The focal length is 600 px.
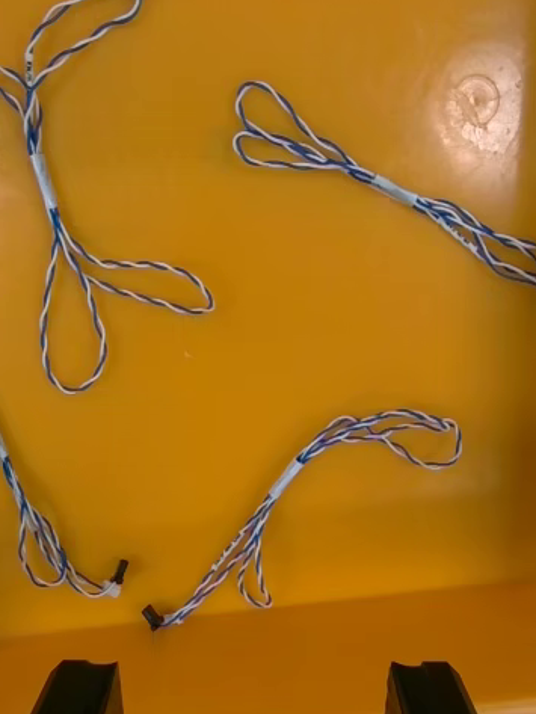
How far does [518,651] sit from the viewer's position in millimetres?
241

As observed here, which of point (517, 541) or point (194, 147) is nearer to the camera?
point (194, 147)

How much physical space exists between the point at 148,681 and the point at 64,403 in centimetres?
12.0

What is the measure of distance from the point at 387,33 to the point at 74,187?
0.420ft

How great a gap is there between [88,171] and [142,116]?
2.8 cm

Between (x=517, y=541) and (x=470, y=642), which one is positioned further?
(x=517, y=541)

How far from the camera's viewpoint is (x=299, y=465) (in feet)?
0.81

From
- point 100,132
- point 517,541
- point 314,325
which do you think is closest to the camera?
point 100,132

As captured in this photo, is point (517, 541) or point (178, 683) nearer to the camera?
point (178, 683)

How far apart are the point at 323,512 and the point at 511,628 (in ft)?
0.31

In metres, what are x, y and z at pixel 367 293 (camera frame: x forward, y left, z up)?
(0.243, -0.040, 0.025)

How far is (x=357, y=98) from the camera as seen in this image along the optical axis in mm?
227

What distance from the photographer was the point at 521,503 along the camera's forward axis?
272 millimetres

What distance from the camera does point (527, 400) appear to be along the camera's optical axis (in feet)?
0.85

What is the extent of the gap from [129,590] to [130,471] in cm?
5.8

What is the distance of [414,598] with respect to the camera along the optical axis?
0.28 metres

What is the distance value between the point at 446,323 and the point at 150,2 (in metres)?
0.16

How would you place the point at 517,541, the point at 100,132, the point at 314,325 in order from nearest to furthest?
the point at 100,132 < the point at 314,325 < the point at 517,541

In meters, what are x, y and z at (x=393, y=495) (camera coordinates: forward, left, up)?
(0.264, -0.056, -0.062)

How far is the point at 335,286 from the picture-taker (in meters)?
0.24

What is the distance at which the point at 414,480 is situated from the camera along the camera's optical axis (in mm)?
264

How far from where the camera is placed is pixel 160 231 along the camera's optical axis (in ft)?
0.76

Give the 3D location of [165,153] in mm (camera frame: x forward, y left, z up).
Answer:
(224, 38, 75)
